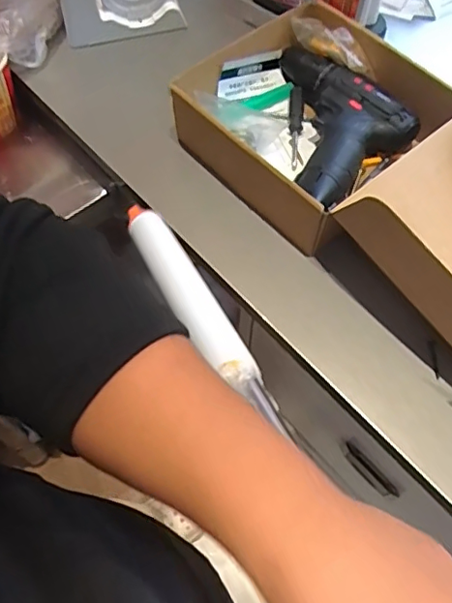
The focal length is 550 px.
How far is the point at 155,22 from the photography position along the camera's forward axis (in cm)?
69.0

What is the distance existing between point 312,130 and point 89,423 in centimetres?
48.3

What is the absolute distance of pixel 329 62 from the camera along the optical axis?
23.39 inches

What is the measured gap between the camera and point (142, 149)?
0.814 meters

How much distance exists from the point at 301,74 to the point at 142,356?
19.59 inches

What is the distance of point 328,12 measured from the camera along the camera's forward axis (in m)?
0.601

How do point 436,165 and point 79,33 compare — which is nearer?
point 436,165

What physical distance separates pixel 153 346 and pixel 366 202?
0.269 metres

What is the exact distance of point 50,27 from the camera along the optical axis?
2.217 feet

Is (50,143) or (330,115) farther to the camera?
(50,143)

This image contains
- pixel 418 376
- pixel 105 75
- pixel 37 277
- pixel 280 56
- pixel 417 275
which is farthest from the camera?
pixel 105 75

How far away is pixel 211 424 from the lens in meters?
0.204

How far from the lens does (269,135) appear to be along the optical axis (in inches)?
22.15

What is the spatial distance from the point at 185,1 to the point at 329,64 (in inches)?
9.94

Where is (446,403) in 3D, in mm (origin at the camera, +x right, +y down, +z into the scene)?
(191, 87, 486)

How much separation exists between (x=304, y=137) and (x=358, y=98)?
0.070 metres

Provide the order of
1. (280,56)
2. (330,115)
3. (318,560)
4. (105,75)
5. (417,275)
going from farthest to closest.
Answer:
1. (105,75)
2. (280,56)
3. (330,115)
4. (417,275)
5. (318,560)

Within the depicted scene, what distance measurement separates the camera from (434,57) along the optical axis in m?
0.751

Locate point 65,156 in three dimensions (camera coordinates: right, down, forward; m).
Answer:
(-0.213, -0.192, 0.721)

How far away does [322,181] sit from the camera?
52.4cm

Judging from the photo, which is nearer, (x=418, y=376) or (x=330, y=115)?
(x=418, y=376)

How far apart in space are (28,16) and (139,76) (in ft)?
0.485

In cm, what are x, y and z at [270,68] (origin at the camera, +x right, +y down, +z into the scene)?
(5.2, -27.4, 63.9)
